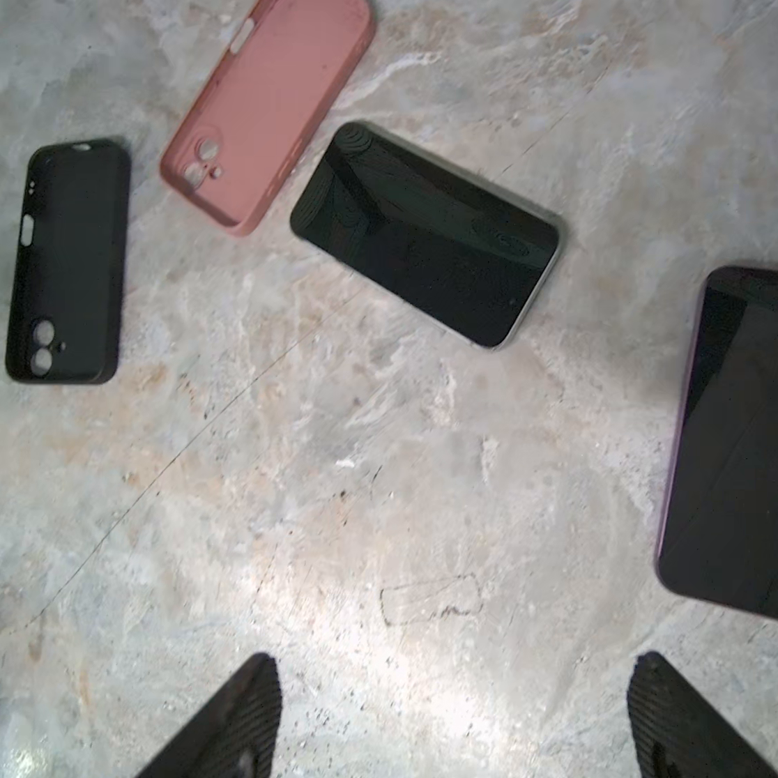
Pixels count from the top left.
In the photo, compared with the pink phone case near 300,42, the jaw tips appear lower.
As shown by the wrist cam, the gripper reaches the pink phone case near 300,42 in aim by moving up.
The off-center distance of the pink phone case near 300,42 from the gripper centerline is 3.5 in left.
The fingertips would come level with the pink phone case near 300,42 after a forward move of 11.4 in.
